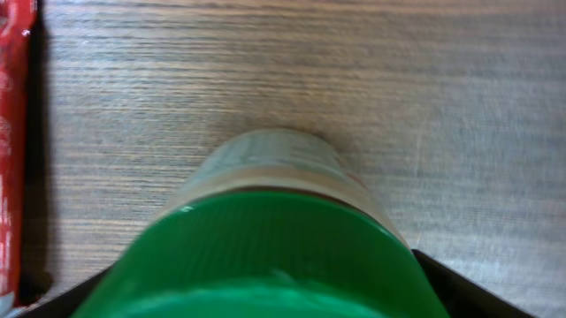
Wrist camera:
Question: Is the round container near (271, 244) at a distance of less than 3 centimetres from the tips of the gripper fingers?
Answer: Nope

